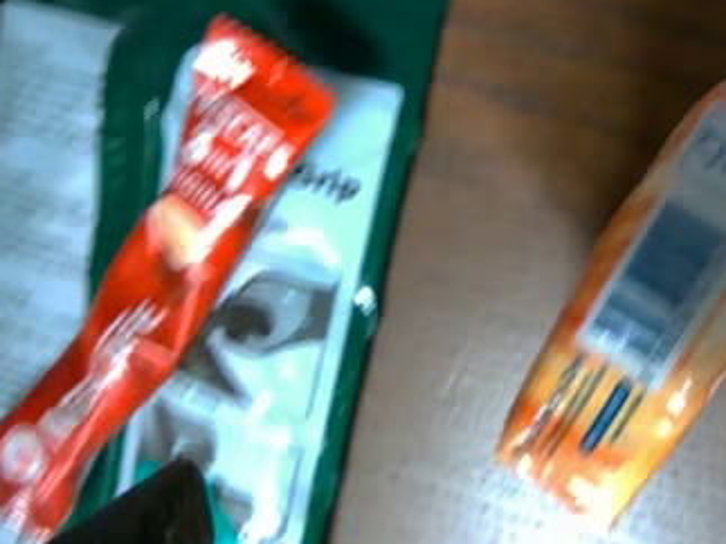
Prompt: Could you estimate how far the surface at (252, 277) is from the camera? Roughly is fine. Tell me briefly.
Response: The camera sees the surface at (252, 277) at a depth of 8 in.

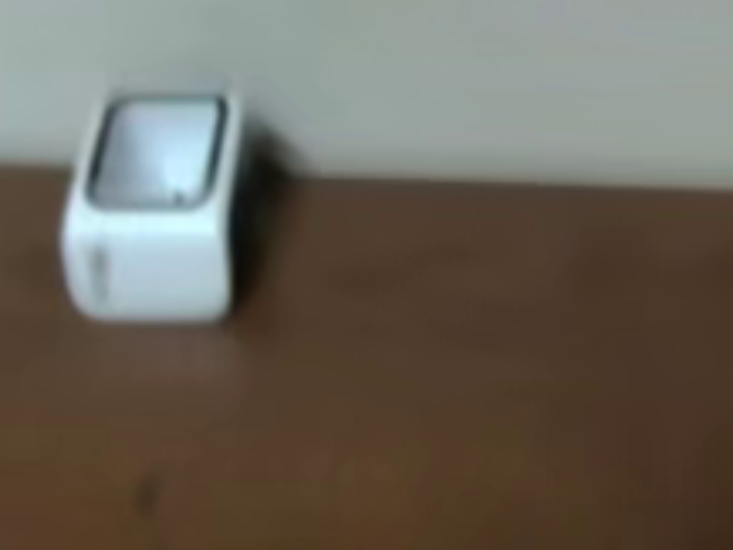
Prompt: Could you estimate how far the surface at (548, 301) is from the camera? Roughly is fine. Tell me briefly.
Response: The camera sees the surface at (548, 301) at a depth of 25 in.

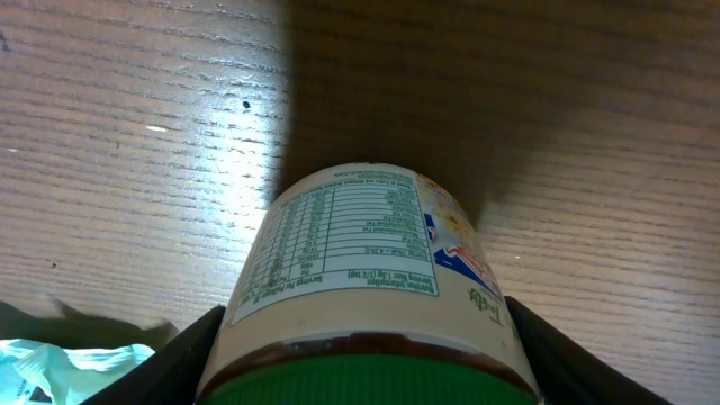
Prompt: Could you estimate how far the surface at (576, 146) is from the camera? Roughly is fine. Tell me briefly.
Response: The camera sees the surface at (576, 146) at a depth of 4 in.

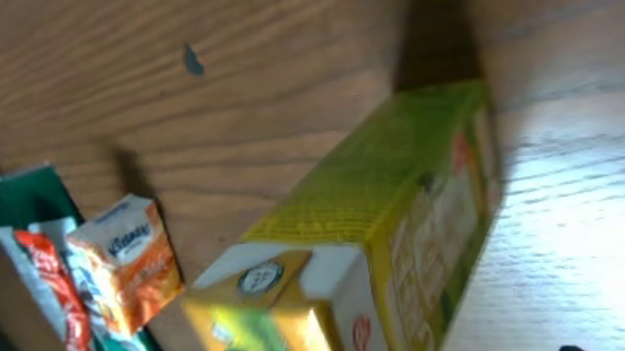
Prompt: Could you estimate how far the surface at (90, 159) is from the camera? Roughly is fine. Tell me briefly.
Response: The camera sees the surface at (90, 159) at a depth of 13 in.

